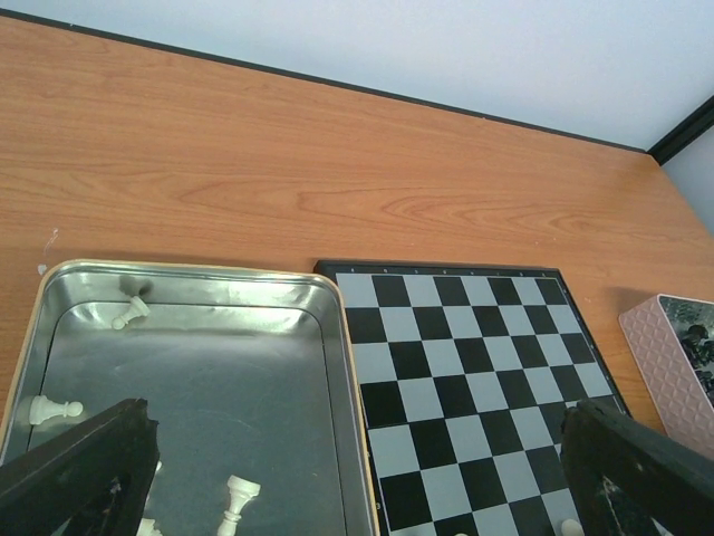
how far left-right is the board at pixel (474,356) relative to the hand

Right by 9.9 cm.

how much further does the gripper need to advance to be level with the board at pixel (474,356)

23.5 cm.

What lateral offset separates the white pawn at pixel (42,408) from the gripper's fingertips?

Left by 18.0 cm.

After going 20 cm forward, am I still short of the white pawn at pixel (42,408)?

Nope.

how far ahead along the gripper direction is the cream-white pawn at pixel (137,309)

18.2 cm.

Is the cream-white pawn at pixel (137,309) left or right of the robot hand?

Left.

